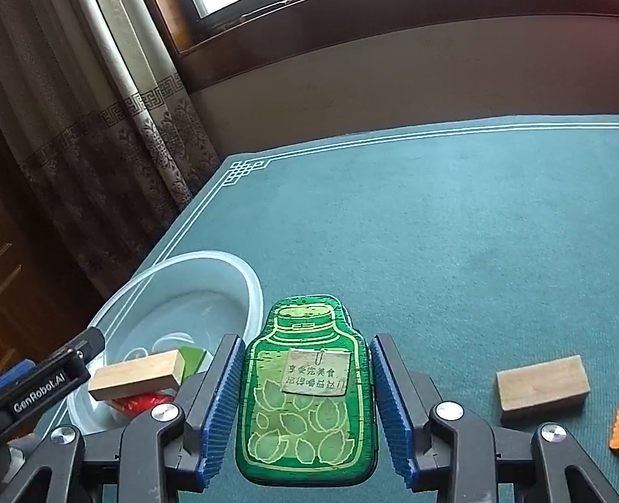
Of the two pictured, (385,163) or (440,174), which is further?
(385,163)

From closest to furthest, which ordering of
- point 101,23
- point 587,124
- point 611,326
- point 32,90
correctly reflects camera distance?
point 611,326
point 587,124
point 101,23
point 32,90

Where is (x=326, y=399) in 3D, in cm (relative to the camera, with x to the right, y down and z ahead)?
(0.5, 4.4, 9.9)

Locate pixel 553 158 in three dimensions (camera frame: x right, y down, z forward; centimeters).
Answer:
(27.8, -10.6, 33.0)

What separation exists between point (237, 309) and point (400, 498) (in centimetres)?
22.2

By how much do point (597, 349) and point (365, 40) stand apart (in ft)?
2.161

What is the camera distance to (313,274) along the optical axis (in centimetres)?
33.5

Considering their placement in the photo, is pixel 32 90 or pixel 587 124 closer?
pixel 587 124

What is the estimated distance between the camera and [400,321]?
26.3cm

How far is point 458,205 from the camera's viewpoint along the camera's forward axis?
33.3 cm

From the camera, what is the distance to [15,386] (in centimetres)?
12.2

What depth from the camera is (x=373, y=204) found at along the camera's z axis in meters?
0.383

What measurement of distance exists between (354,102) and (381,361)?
27.98 inches

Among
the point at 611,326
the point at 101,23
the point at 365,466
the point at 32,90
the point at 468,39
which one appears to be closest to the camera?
the point at 365,466

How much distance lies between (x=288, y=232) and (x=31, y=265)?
1.078m

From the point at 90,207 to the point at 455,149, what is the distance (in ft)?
3.143

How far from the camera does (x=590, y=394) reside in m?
0.160

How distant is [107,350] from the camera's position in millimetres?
334

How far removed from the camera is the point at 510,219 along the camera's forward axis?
0.294 metres

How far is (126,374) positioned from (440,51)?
708mm

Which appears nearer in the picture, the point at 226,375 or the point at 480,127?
the point at 226,375

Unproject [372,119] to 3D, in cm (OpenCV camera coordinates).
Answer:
(13.5, -28.3, 72.8)

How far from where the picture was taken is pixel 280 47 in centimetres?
68.6
